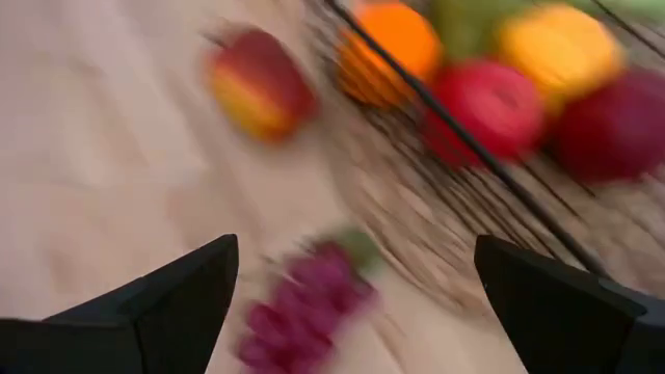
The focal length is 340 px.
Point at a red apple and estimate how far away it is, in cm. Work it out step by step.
Location: (608, 130)
Edge pixels: (608, 85), (608, 180)
Span in pixels = 180 - 85 = 95 px
Real span ≈ 6.7 cm
Depth = focal length * real span / span in pixels = 340 * 6.7 / 95 = 24.0 cm
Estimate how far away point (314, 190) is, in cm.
27.8
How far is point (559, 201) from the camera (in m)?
0.275
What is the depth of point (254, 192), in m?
0.276
